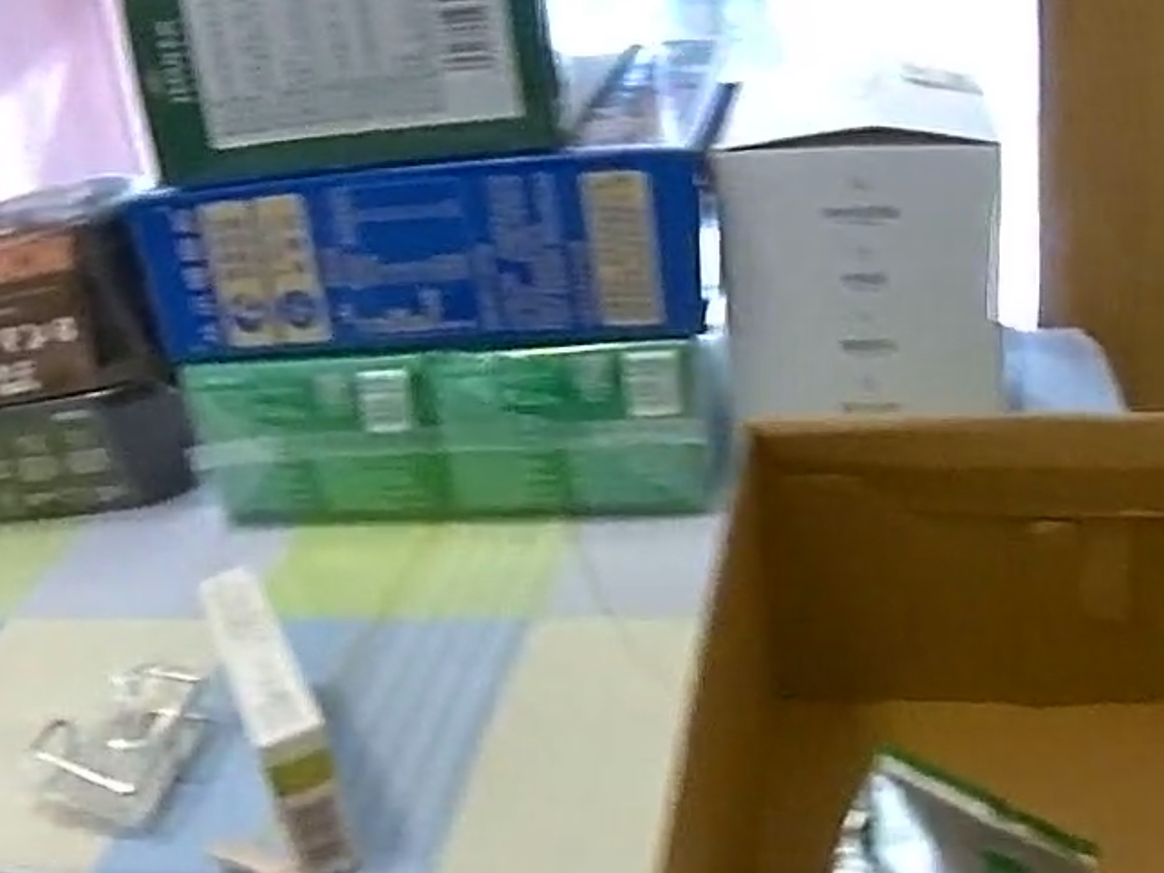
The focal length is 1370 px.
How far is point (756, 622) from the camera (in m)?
0.474
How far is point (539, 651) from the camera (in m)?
0.592
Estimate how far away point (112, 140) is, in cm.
145.7
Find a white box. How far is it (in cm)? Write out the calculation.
Pixel: (857, 194)
Opposite edges: (724, 247), (995, 239)
Span in the image = √((995 - 724)² + (247 - 239)²) = 271 px
Physical span ≈ 12.1 cm
Depth = focal length × physical span / span in the image = 1370 × 12.1 / 271 = 61.2 cm
